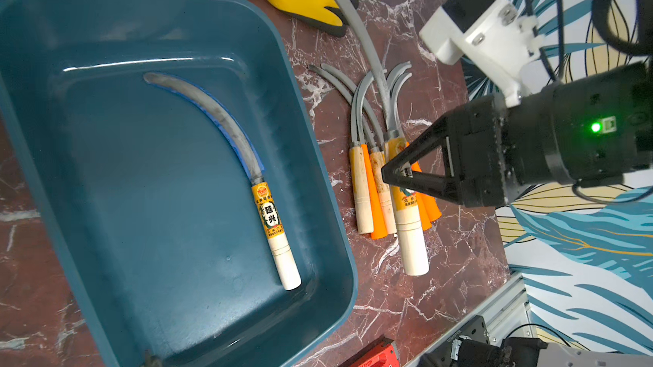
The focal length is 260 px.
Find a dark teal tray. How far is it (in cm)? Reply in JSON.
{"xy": [137, 180], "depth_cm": 26.5}
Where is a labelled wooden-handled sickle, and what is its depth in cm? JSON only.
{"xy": [170, 83], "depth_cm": 28.6}
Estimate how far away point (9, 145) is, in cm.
22.7
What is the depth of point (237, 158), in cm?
31.6
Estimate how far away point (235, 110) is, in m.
0.32
